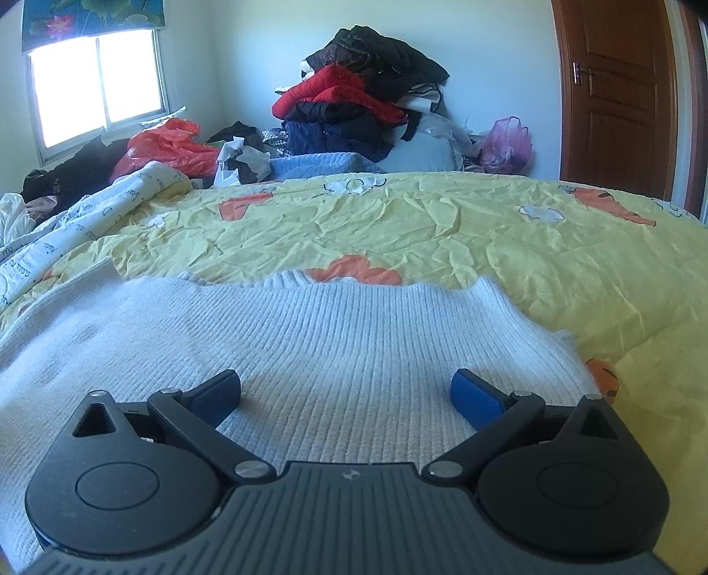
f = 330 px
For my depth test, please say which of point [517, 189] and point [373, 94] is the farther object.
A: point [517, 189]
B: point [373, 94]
B: point [373, 94]
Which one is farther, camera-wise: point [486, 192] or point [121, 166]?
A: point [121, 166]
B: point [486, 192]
A: point [121, 166]
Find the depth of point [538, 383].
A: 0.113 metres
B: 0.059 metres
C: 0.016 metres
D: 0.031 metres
A: 0.113 metres
